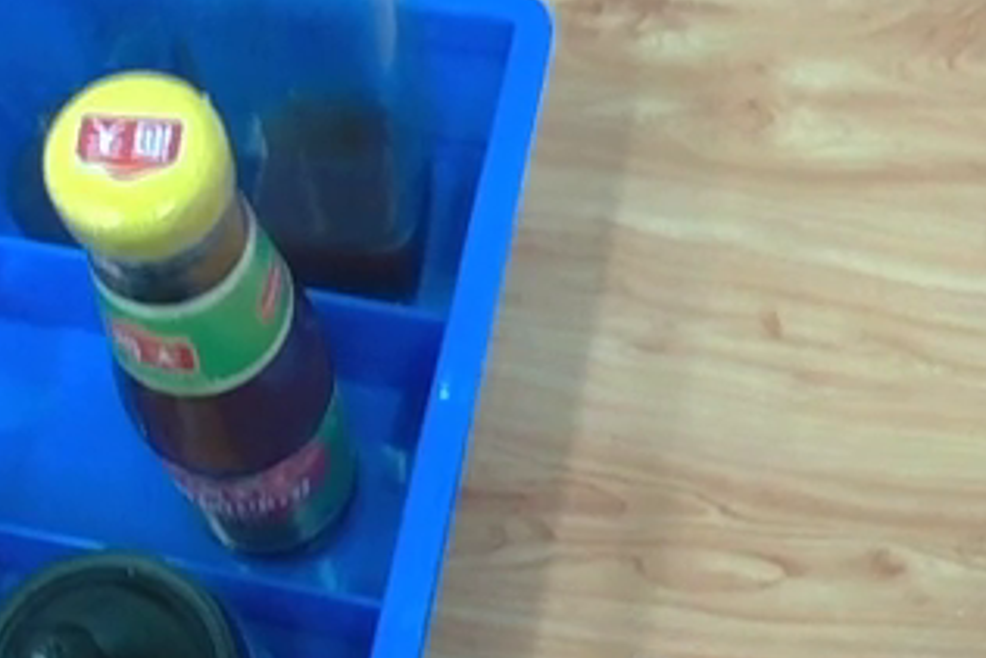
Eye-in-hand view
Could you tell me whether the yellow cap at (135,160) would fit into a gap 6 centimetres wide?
yes
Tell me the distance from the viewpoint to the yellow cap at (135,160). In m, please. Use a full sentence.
The z-distance from the camera to the yellow cap at (135,160) is 0.236 metres.
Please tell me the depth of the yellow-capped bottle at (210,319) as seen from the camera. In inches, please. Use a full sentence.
In this image, the depth of the yellow-capped bottle at (210,319) is roughly 10.7 inches.
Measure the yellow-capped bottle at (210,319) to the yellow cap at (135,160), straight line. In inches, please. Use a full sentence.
The distance separating the yellow-capped bottle at (210,319) and the yellow cap at (135,160) is roughly 1.7 inches.
